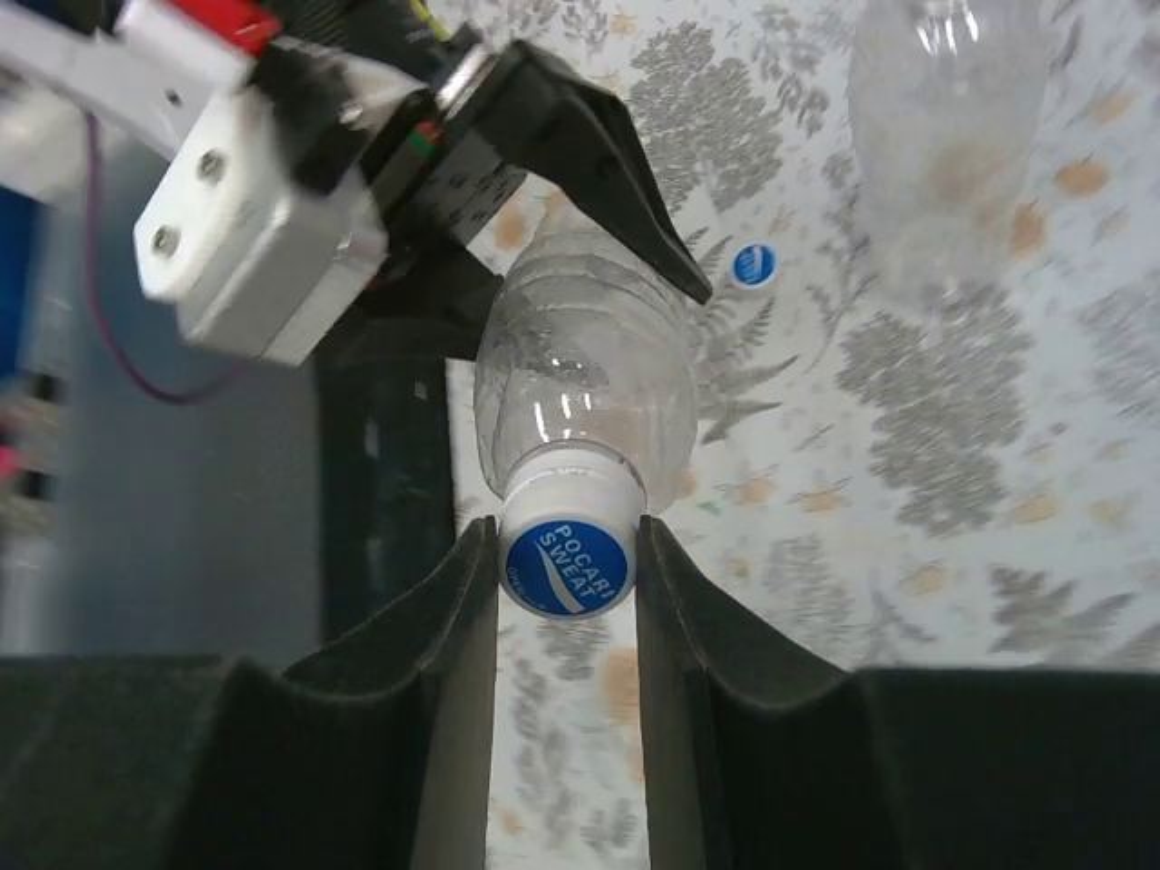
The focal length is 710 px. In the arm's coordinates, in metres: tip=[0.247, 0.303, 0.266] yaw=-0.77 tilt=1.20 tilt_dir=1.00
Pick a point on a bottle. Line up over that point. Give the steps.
Bottle: at (948, 73)
Spot straight below the gripper: (574, 534)
Error right in the image ≈ 0.089 m
Error up in the image ≈ 0.149 m
Image right, in the arm's axes = (cos(yaw), sin(yaw)) = (cos(-0.77), sin(-0.77)) = (0.718, -0.696)
Image up, in the arm's axes = (-sin(yaw), cos(yaw)) = (0.696, 0.718)
Move = error right × image right + error up × image up = 0.089 × (0.718, -0.696) + 0.149 × (0.696, 0.718) = (0.168, 0.045) m
Target = tip + move = (0.247, 0.303) + (0.168, 0.045) = (0.415, 0.348) m
Distance to move = √(0.168² + 0.045²) = 0.174 m
Lined up before moving (within 0.02 m)? 0.174 ≥ 0.02, so no
